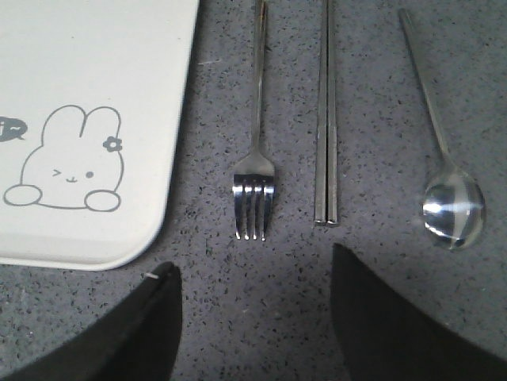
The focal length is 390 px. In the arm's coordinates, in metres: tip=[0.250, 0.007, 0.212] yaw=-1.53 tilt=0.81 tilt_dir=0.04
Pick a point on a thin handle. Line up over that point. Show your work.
Thin handle: pixel (414, 45)
Spot straight below the gripper: (261, 325)
Error right in the picture ≈ 0.116 m
Error up in the picture ≈ 0.187 m
Picture right, in the arm's axes = (cos(yaw), sin(yaw)) = (cos(-1.53), sin(-1.53)) = (0.041, -0.999)
Picture up, in the arm's axes = (-sin(yaw), cos(yaw)) = (0.999, 0.041)
Move = error right × picture right + error up × picture up = 0.116 × (0.041, -0.999) + 0.187 × (0.999, 0.041) = (0.192, -0.108) m
Target = tip + move = (0.250, 0.007) + (0.192, -0.108) = (0.442, -0.101) m
Length of the move = √(0.192² + (-0.108)²) = 0.220 m
Lined up before moving (within 0.02 m)? 0.220 ≥ 0.02, so no
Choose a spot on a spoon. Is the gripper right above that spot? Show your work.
Spoon: pixel (453, 202)
Spot straight below the gripper: (261, 325)
Error right in the picture ≈ 0.117 m
Error up in the picture ≈ 0.067 m
Picture right, in the arm's axes = (cos(yaw), sin(yaw)) = (cos(-1.53), sin(-1.53)) = (0.041, -0.999)
Picture up, in the arm's axes = (-sin(yaw), cos(yaw)) = (0.999, 0.041)
Move = error right × picture right + error up × picture up = 0.117 × (0.041, -0.999) + 0.067 × (0.999, 0.041) = (0.072, -0.114) m
Target = tip + move = (0.250, 0.007) + (0.072, -0.114) = (0.322, -0.107) m
Length of the move = √(0.072² + (-0.114)²) = 0.135 m
Lined up (within 0.02 m)? 0.135 ≥ 0.02, so no
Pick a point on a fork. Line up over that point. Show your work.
Fork: pixel (254, 171)
Spot straight below the gripper: (261, 325)
Error right in the picture ≈ -0.002 m
Error up in the picture ≈ 0.083 m
Picture right, in the arm's axes = (cos(yaw), sin(yaw)) = (cos(-1.53), sin(-1.53)) = (0.041, -0.999)
Picture up, in the arm's axes = (-sin(yaw), cos(yaw)) = (0.999, 0.041)
Move = error right × picture right + error up × picture up = -0.002 × (0.041, -0.999) + 0.083 × (0.999, 0.041) = (0.083, 0.005) m
Target = tip + move = (0.250, 0.007) + (0.083, 0.005) = (0.333, 0.012) m
Length of the move = √(0.083² + 0.005²) = 0.083 m
Lined up before moving (within 0.02 m)? 0.083 ≥ 0.02, so no
